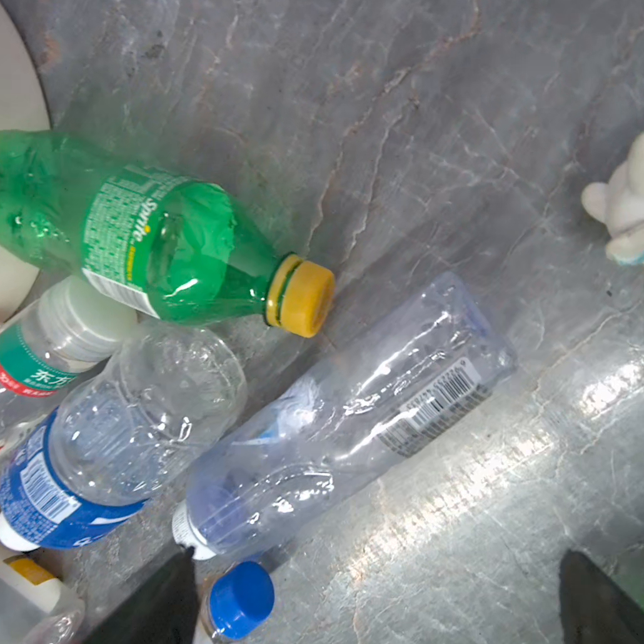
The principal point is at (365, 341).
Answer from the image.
Using the camera's axis convention (x right, y down, z forward), give the vector in centimetres that goes from the gripper's fingertips to the blue label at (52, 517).
(-15.3, 3.0, 10.4)
Provide the 3D position vector of the green bottle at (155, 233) in the camera's frame, axes x right, y down, z forward, in centimetres.
(-8.8, -3.8, 16.6)
